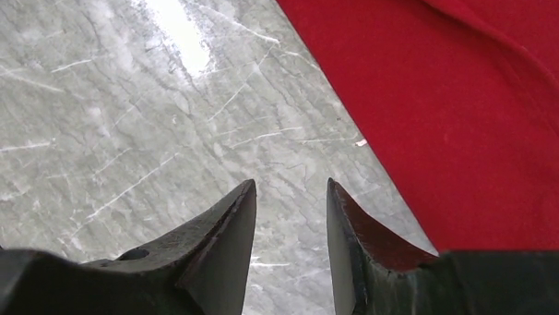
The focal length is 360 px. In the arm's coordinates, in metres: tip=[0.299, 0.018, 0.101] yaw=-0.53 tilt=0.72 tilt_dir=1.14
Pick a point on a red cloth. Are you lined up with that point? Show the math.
Red cloth: pixel (480, 64)
Going straight down, the gripper lands at: (308, 150)
Offset right in the image ≈ 0.103 m
Offset up in the image ≈ 0.055 m
Image right, in the arm's axes = (cos(yaw), sin(yaw)) = (cos(-0.53), sin(-0.53)) = (0.863, -0.506)
Image up, in the arm's axes = (-sin(yaw), cos(yaw)) = (0.506, 0.863)
Move = offset right · image right + offset up · image up = 0.103 · (0.863, -0.506) + 0.055 · (0.506, 0.863) = (0.117, -0.005) m
New position = tip + move = (0.299, 0.018) + (0.117, -0.005) = (0.416, 0.013) m
Length of the move = √(0.117² + (-0.005)²) = 0.117 m
Lined up (within 0.02 m)? 0.117 ≥ 0.02, so no
